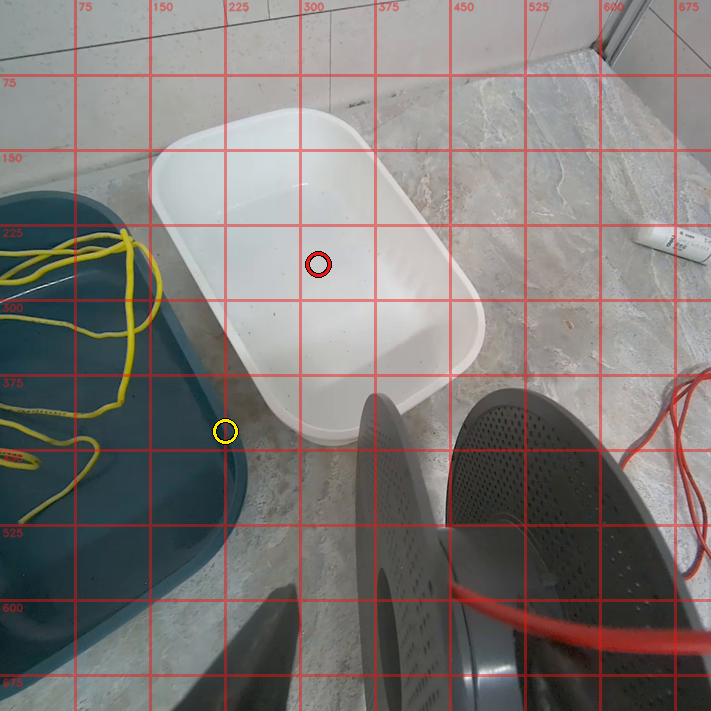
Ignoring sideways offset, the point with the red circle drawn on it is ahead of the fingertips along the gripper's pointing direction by 28.8 cm.
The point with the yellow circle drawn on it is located 16.1 cm from the end effector's fingertips.
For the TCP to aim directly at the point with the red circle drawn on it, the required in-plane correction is 7.2 cm to the left and 1.6 cm up.
